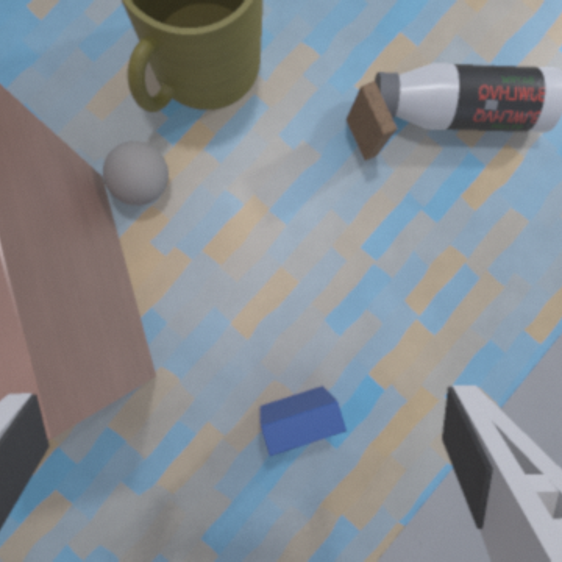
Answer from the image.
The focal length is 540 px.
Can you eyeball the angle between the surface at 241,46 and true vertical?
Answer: Approximately 1°.
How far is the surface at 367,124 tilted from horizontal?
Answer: Approximately 90°.
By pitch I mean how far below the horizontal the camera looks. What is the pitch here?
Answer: Approximately 86°.
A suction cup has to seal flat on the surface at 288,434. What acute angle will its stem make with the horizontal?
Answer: Approximately 90°.
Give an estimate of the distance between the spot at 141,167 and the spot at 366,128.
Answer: Approximately 150 millimeters.
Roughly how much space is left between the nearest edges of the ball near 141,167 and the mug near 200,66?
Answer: Approximately 20 millimeters.
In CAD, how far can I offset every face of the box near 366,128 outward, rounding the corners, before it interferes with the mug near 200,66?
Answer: Approximately 71 millimeters.
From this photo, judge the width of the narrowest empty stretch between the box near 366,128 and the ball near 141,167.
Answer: Approximately 132 millimeters.
